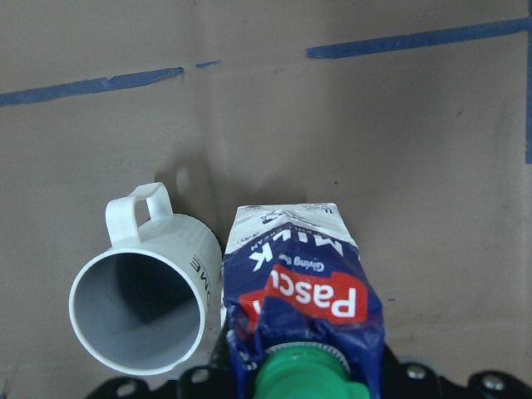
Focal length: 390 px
depth reading for the cup = 12 inches
the cup width across = 3 inches
the cup max extent = 5 inches
